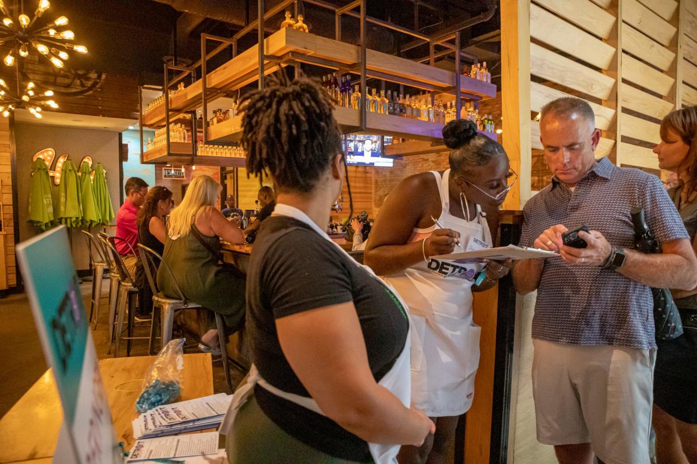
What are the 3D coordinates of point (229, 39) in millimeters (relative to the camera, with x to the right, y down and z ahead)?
(-1354, -2188, 4953)

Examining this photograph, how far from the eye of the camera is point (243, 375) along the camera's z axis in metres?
3.75

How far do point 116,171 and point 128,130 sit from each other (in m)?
1.99

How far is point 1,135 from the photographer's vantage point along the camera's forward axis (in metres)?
7.27

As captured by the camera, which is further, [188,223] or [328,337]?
[188,223]

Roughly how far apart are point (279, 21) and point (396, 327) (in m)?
5.07

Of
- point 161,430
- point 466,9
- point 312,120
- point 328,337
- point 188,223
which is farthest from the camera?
point 466,9

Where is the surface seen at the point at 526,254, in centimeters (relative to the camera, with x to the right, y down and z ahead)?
(57, 7, 138)

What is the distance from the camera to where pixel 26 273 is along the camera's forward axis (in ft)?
1.61

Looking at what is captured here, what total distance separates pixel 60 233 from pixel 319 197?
504 mm

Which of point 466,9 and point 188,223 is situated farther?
point 466,9

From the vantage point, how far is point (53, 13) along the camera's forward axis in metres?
5.22

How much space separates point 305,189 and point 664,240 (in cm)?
135

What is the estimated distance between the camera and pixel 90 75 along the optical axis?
781 centimetres

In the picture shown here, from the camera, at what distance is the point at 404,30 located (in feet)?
14.5

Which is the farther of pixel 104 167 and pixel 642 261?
pixel 104 167

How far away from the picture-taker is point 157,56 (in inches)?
252

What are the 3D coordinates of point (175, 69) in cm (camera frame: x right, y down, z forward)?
(-250, -235, 630)

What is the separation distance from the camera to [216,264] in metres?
3.44

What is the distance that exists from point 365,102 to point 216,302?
2109 mm

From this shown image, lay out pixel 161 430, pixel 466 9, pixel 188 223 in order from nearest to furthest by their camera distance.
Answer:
1. pixel 161 430
2. pixel 188 223
3. pixel 466 9

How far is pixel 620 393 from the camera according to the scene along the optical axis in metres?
1.58

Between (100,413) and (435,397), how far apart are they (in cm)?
130
